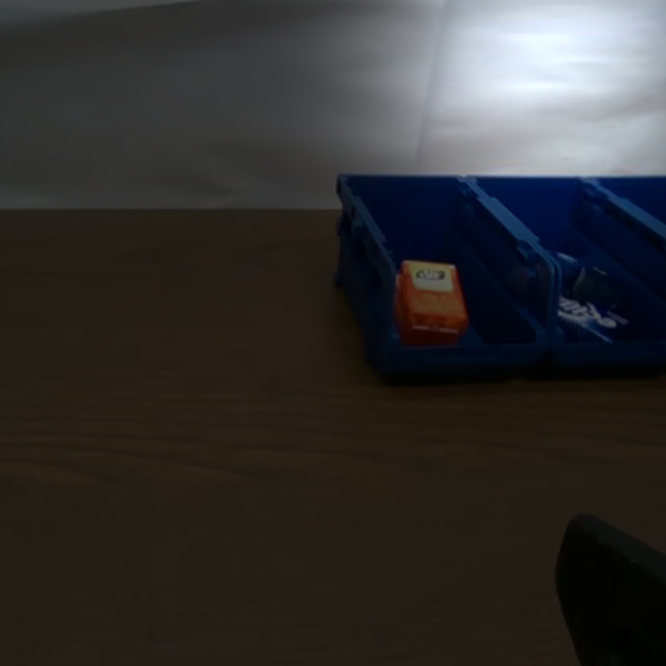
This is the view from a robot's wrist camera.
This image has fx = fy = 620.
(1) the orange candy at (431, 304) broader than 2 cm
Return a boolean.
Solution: true
